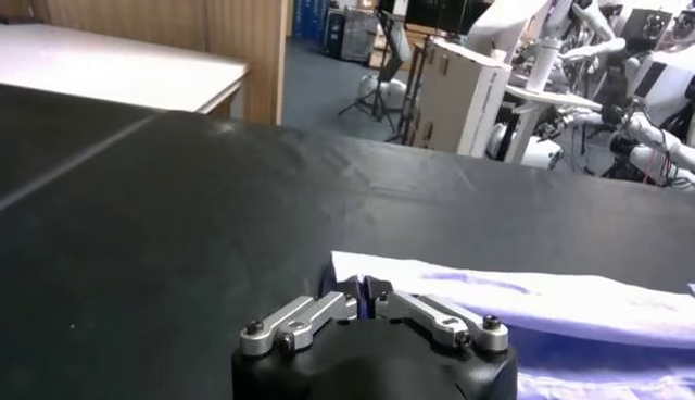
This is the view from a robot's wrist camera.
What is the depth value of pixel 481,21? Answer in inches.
106.2
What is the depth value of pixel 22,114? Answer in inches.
20.4
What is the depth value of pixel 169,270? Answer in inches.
12.0
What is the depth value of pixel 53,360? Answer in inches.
8.8
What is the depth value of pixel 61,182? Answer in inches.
15.4
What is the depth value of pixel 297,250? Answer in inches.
14.0
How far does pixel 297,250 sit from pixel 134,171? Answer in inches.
9.5
